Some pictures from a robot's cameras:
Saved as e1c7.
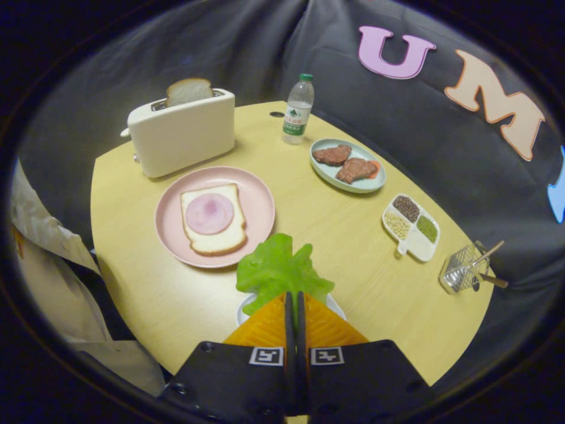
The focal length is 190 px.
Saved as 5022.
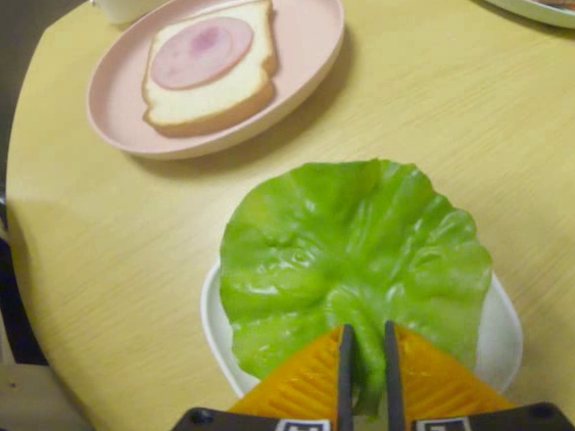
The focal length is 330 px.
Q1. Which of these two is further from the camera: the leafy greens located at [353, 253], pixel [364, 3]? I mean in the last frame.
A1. The farther one is pixel [364, 3].

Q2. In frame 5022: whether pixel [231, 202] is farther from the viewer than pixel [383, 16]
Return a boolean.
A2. false

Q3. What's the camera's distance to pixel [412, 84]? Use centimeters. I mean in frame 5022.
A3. Roughly 21.0 centimetres.

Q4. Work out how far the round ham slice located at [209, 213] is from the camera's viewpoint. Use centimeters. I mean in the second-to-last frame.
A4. It's about 29.6 centimetres away.

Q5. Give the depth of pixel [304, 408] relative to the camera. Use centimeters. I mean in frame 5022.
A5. Depth: 8.5 centimetres.

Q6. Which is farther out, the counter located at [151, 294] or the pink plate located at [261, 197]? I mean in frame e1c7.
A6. the pink plate

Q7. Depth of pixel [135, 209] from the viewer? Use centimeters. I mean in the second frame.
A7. It's roughly 21.4 centimetres from the lens.

